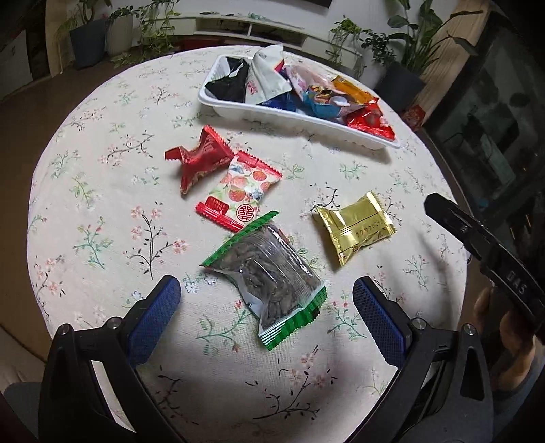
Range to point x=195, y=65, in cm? 31.7 centimetres.
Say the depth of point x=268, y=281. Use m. Point x=268, y=281 sits about 0.134 metres away.
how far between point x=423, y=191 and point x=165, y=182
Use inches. Approximately 15.0 inches.
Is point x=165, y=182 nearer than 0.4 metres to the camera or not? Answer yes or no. Yes
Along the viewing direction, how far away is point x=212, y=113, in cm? Close to 24.4 centimetres.
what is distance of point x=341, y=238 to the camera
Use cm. 17.3 centimetres.
